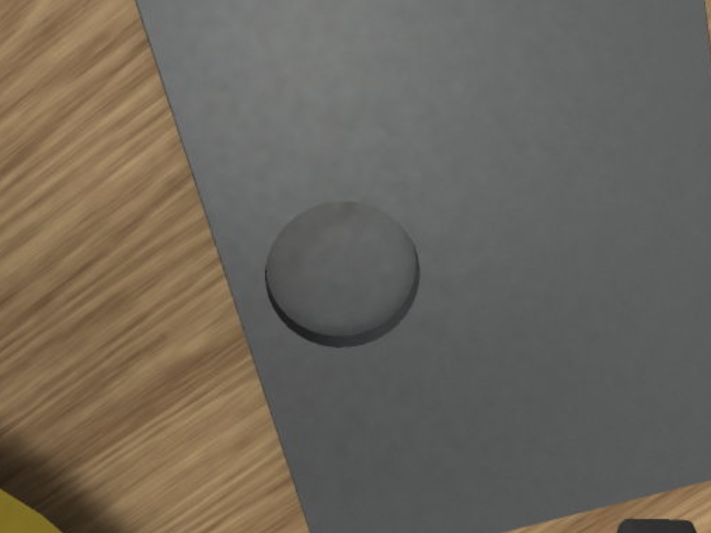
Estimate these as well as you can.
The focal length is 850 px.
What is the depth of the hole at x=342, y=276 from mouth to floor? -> 0.7cm.
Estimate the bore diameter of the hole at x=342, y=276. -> 3.7cm.
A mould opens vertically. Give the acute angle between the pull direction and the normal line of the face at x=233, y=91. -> 0°.
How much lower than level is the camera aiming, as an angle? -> 71°.
